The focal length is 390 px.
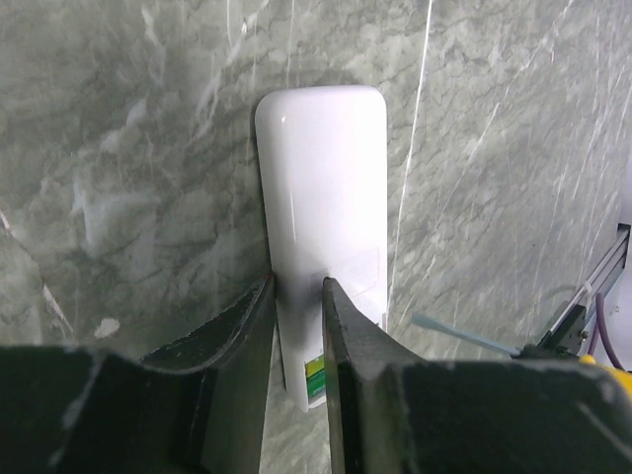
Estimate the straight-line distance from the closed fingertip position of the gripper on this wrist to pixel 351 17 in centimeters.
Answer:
10.8

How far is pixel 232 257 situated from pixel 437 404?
117 millimetres

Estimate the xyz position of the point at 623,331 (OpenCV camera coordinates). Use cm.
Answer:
(51.5, 15.3, 63.7)

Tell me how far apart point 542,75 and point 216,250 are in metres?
0.27

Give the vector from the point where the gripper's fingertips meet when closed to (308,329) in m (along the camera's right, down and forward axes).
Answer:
(0.003, 0.018, 0.005)

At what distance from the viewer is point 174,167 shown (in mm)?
121

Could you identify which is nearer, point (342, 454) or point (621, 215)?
point (342, 454)

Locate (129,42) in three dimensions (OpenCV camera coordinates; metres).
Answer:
(-0.051, -0.054, 0.106)

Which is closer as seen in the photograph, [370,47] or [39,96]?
[39,96]

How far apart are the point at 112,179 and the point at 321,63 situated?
3.46 inches

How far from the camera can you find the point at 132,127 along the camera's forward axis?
0.11 m

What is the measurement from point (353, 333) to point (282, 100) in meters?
0.08

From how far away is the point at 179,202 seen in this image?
125 mm

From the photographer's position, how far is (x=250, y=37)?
0.13 meters

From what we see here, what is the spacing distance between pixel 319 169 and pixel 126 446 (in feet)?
0.35

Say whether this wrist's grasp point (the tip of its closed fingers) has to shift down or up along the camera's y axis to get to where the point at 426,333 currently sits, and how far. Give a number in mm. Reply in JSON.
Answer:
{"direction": "down", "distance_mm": 42}

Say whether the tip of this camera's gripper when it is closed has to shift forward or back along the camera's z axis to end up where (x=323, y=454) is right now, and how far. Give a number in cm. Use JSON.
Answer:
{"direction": "forward", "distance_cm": 5.4}

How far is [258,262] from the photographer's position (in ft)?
0.49

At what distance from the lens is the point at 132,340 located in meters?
0.12

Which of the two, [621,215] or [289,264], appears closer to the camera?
[289,264]

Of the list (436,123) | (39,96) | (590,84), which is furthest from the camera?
(590,84)

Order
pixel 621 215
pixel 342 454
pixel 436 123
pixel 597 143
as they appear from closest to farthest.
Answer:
pixel 342 454, pixel 436 123, pixel 597 143, pixel 621 215

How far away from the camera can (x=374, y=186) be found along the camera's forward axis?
15.4 centimetres

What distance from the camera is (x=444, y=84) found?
0.20m

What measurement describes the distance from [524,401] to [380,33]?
0.554 ft

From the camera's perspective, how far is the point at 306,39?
5.60 inches

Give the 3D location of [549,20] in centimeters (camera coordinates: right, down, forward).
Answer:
(16.3, -15.2, 26.5)
